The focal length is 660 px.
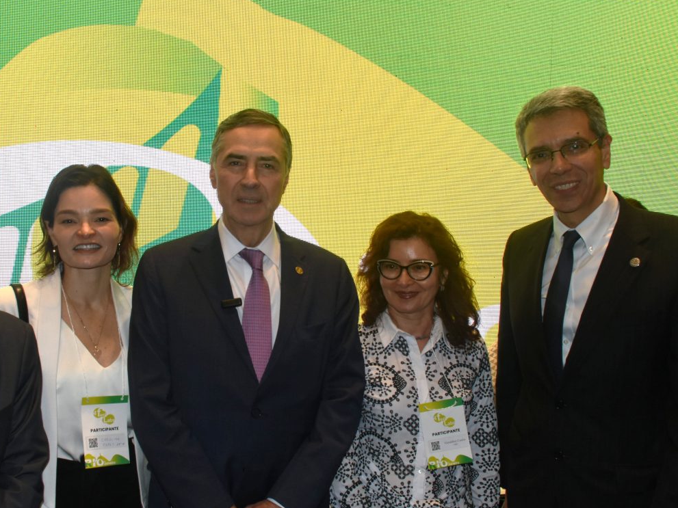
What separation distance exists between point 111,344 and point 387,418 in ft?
3.12

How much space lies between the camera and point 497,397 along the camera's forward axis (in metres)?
2.35

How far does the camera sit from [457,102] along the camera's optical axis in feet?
12.1

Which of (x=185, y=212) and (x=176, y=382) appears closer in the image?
(x=176, y=382)

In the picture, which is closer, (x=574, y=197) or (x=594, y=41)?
(x=574, y=197)

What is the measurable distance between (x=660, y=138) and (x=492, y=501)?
2.51 meters

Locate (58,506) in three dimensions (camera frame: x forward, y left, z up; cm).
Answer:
(193, 85, -77)

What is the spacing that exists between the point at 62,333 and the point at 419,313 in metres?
1.21

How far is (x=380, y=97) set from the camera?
364 cm

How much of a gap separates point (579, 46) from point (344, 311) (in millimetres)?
2541

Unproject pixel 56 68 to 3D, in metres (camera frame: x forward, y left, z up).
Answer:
(3.36, 1.49, 0.98)

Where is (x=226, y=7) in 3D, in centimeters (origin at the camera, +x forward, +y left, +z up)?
(351, 61, 133)

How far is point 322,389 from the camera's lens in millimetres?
2027

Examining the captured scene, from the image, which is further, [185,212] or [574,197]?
[185,212]

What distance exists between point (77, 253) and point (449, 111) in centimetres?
228

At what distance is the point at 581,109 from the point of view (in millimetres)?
2104

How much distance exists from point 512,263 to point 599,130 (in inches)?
20.6

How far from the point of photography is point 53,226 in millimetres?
2208

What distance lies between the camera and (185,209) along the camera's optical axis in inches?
137

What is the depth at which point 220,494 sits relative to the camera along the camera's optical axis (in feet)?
5.83

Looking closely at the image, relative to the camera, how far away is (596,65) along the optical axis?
3796mm
